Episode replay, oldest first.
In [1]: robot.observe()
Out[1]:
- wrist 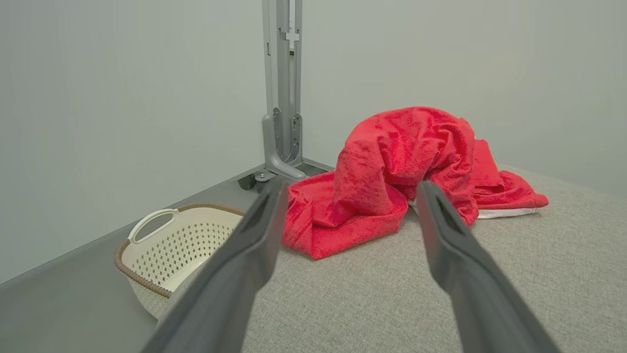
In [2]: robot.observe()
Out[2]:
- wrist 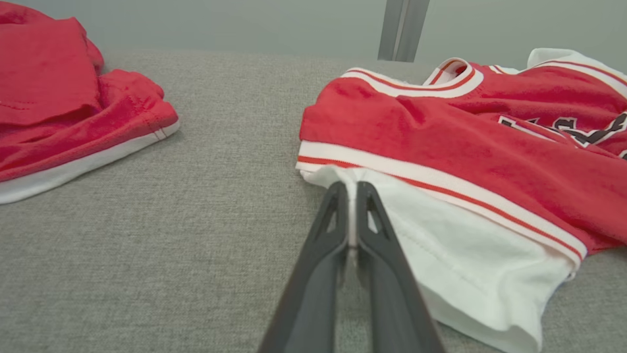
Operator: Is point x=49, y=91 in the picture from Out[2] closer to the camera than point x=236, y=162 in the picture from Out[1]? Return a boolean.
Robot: True
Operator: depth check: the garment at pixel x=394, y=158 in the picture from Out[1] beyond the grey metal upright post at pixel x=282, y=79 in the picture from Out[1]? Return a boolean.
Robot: False
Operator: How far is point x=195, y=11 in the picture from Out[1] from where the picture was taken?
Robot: 759 millimetres.
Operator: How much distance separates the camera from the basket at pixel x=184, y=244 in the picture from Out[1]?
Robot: 767 millimetres.
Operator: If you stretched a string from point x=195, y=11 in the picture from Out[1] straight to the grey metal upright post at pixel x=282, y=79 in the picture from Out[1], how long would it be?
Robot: 338 millimetres.
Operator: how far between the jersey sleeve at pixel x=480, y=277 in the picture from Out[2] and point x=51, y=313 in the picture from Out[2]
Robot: 185 millimetres.
